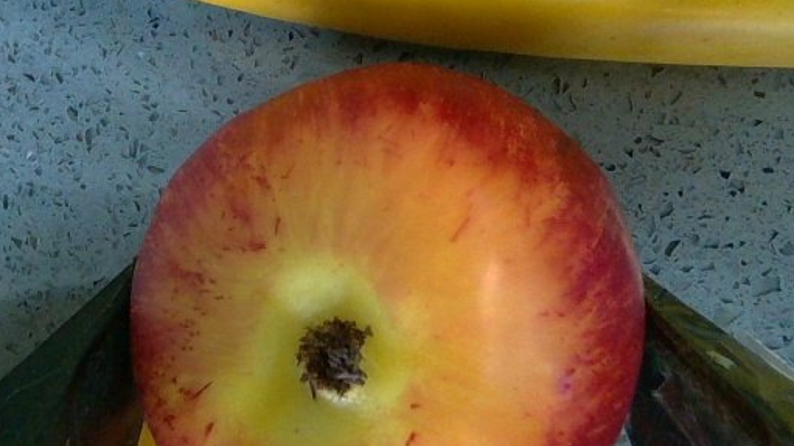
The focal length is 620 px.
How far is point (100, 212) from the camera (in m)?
0.145
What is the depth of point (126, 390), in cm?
8.0
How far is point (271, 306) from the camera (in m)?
0.069
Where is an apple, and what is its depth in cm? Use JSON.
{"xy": [389, 299], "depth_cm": 6.6}
